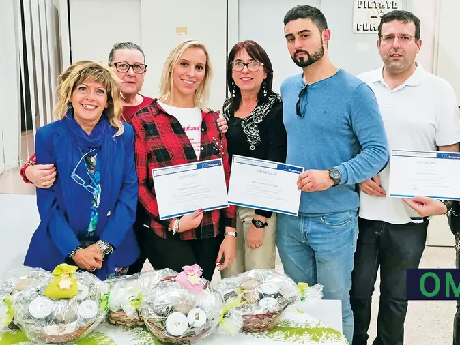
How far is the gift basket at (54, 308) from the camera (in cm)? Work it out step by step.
Edges: (12, 303), (107, 303)
True size: about 25.6 cm
Apparent size = 107 - 12 = 95 px
Focal length: about 460 px
Distance from the camera = focal length * true size / apparent size = 460 * 25.6 / 95 = 124.0 cm
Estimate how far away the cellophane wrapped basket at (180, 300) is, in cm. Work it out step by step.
Edges: (139, 305), (222, 305)
True size: about 22.8 cm
Apparent size = 222 - 139 = 83 px
Distance from the camera = focal length * true size / apparent size = 460 * 22.8 / 83 = 126.4 cm
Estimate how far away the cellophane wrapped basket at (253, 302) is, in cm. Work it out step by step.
Edges: (217, 291), (300, 291)
True size: about 24.9 cm
Apparent size = 300 - 217 = 83 px
Distance from the camera = focal length * true size / apparent size = 460 * 24.9 / 83 = 138.0 cm
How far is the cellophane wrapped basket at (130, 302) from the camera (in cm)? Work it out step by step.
Edges: (133, 274), (133, 327)
True size: about 15.4 cm
Apparent size = 327 - 274 = 53 px
Distance from the camera = focal length * true size / apparent size = 460 * 15.4 / 53 = 133.7 cm
